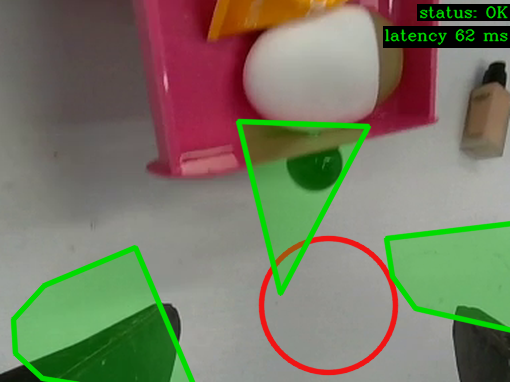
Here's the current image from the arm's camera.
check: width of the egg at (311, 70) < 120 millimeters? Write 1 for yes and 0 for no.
1

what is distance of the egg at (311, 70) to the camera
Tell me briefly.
About 258 millimeters from the camera.

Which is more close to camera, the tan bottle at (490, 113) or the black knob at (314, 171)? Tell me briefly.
The black knob.

